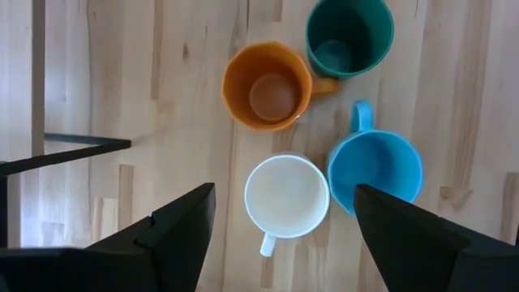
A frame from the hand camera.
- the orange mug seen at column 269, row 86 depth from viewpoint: 34.3 cm.
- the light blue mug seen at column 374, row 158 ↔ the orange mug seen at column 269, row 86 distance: 16.4 cm.
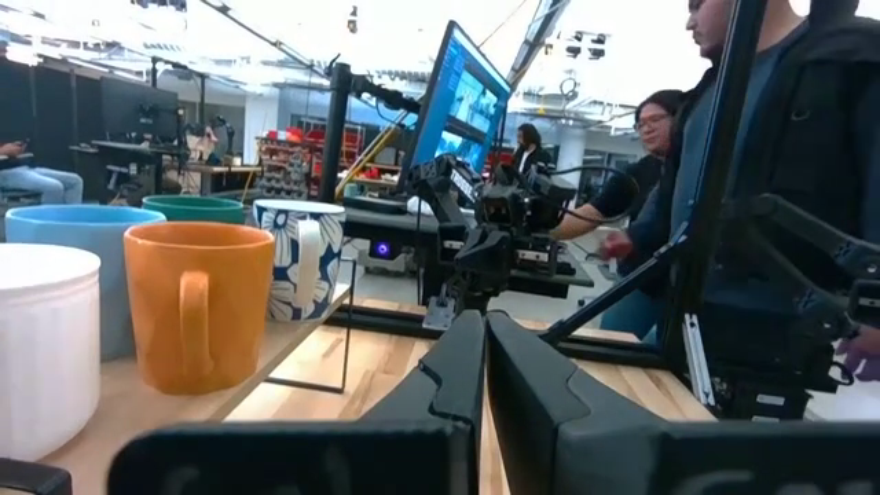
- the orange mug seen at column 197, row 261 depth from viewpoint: 24.9 cm.
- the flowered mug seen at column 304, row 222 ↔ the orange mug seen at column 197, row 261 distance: 13.6 cm.
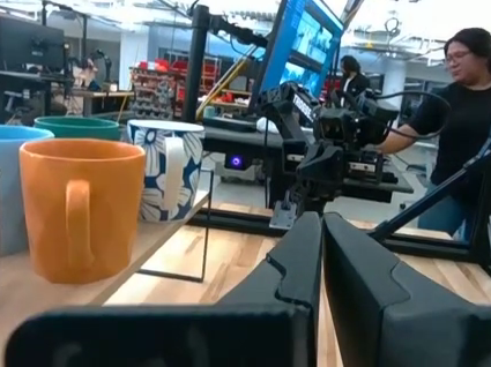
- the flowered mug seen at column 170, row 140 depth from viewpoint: 37.8 cm.
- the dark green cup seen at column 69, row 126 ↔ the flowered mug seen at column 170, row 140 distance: 10.2 cm.
